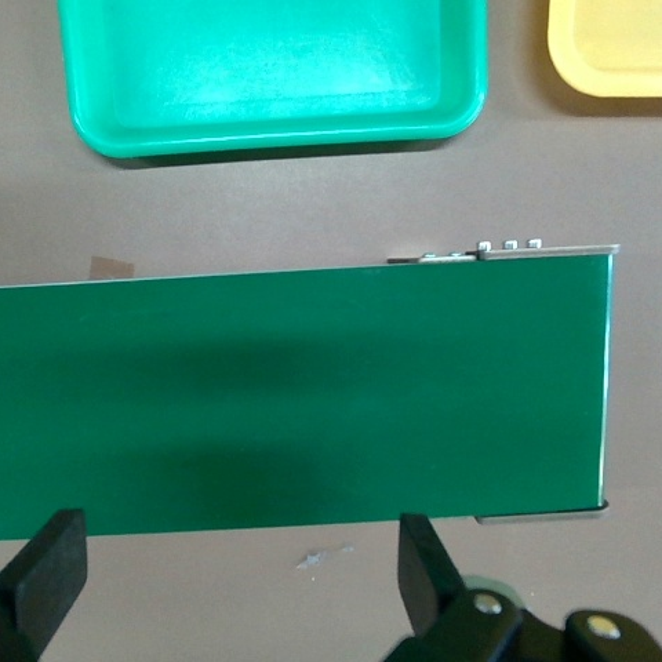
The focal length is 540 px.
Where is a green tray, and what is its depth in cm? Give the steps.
Location: (170, 76)
Opposite edges: (66, 78), (486, 78)
Span in the image = 486 − 66 = 420 px
True span ≈ 25.2 cm
Depth = focal length × true span ÷ span in the image = 540 × 25.2 ÷ 420 = 32.4 cm
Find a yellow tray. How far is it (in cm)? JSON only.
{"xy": [614, 47], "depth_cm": 33.7}
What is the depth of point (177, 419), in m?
0.302
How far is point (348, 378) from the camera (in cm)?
30.0
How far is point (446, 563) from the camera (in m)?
0.120
